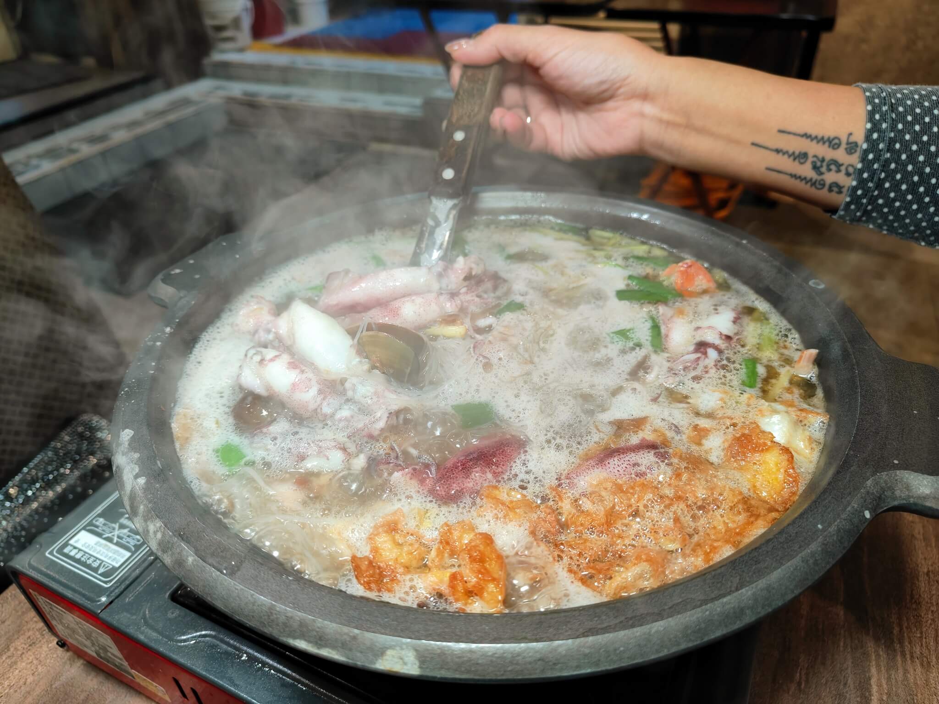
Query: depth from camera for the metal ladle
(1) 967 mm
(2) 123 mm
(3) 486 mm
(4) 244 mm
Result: (3)
